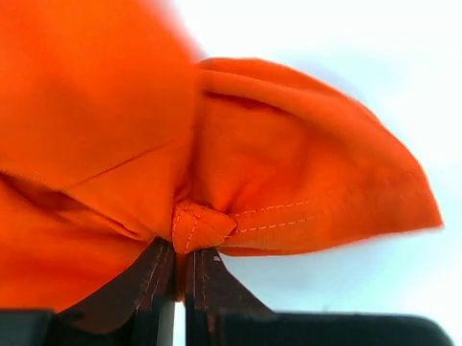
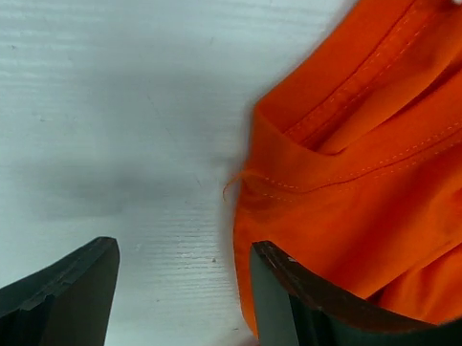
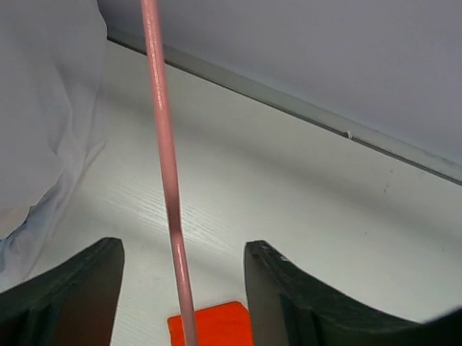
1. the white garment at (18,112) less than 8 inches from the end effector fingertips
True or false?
false
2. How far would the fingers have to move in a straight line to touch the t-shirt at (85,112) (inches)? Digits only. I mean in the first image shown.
2.4
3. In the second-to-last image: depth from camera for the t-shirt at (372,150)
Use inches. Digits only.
6.4
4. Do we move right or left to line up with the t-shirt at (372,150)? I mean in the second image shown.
right
